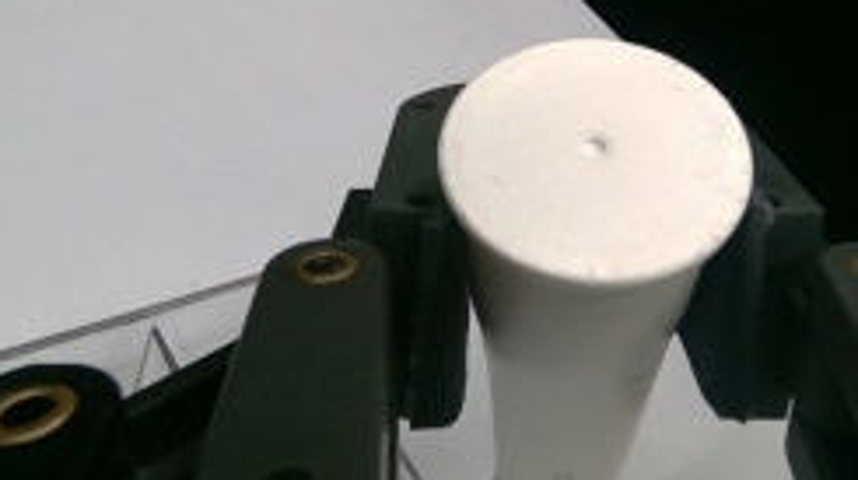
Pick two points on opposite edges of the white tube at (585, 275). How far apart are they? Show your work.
True size ≈ 2.8 cm
Edges: (473, 296), (717, 251)
Size in the image = √((717 − 473)² + (296 − 251)²) = 248 px
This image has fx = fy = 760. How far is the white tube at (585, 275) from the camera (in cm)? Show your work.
Distance = focal length × true size ÷ size in the image = 760 × 2.8 ÷ 248 = 8.6 cm
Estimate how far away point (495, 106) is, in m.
0.091
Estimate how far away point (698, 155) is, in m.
0.086
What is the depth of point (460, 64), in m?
0.445
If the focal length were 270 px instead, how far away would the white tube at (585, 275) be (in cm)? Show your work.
Distance = focal length × true size ÷ size in the image = 270 × 2.8 ÷ 248 = 3.0 cm
